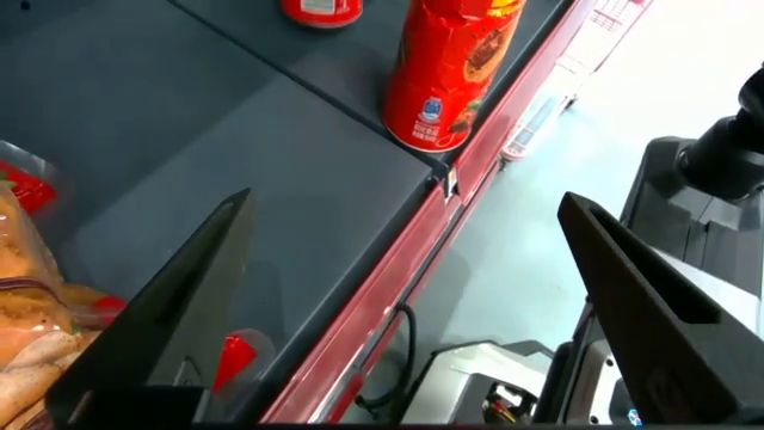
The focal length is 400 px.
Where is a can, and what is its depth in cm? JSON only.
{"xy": [457, 30], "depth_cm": 21.0}
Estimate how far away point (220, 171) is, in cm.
24.9
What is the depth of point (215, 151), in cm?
25.6
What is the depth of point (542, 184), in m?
1.556
